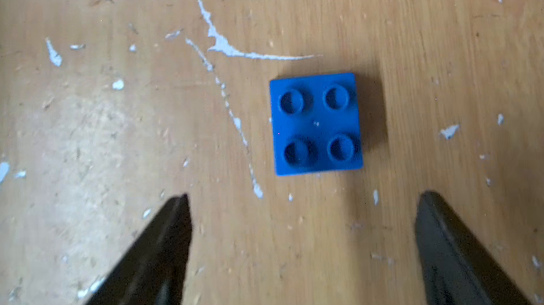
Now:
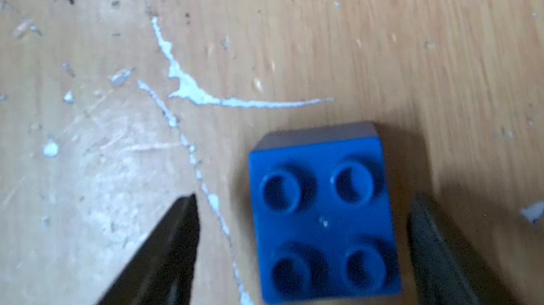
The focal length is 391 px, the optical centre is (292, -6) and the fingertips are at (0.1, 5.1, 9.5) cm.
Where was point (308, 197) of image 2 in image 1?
[308, 105]
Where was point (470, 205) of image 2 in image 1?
[408, 127]
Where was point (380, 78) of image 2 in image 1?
[354, 42]
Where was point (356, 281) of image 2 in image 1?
[336, 156]
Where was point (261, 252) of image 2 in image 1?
[276, 142]
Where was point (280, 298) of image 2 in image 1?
[289, 168]
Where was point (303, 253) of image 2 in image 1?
[303, 141]
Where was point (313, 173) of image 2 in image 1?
[311, 92]
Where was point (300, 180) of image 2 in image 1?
[303, 94]
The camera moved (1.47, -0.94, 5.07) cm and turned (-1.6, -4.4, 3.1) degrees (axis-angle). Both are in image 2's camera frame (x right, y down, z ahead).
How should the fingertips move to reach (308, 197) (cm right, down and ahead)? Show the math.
In image 1: (308, 105)
Lens distortion: small
Without the rotation = (308, 105) rotated by (1.6, 4.4, -3.1) degrees = (344, 92)
Disparity in y = 92 - 197 = -105 px
Pixels from centre = 92 - (-6) = 98 px
Depth = (focal length × move down - pixels from centre × move ahead) / disparity = (391 × (-0.94) - 98 × 5.07) / (-105) = (-367.54 - 496.86) / (-105) = -864.4 / (-105) = 8.2 cm
Right of the camera ≈ 0.3 cm
Down from the camera ≈ 4.0 cm
From the fingertips = (right, down, depth) - fingertips = (0.3, 4.0, 8.2) - (0.1, 5.1, 9.5) = (0.2, -1.1, -1.3) cm
Would the fingertips close on that exact spot? maybe
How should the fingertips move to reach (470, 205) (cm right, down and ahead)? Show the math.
In image 1: (408, 127)
Lens distortion: small
Without the rotation = (408, 127) rotated by (1.6, 4.4, -3.1) degrees = (447, 111)
Disparity in y = 111 - 205 = -94 px
Pixels from centre = 111 - (-6) = 117 px
Depth = (focal length × move down - pixels from centre × move ahead) / disparity = (391 × (-0.94) - 117 × 5.07) / (-94) = (-367.54 - 593.19) / (-94) = -960.73 / (-94) = 10.2 cm
Right of the camera ≈ 4.6 cm
Down from the camera ≈ 5.2 cm
From the fingertips = (right, down, depth) - fingertips = (4.6, 5.2, 10.2) - (0.1, 5.1, 9.5) = (4.5, 0.1, 0.7) cm
Would the fingertips close on that exact spot? maybe
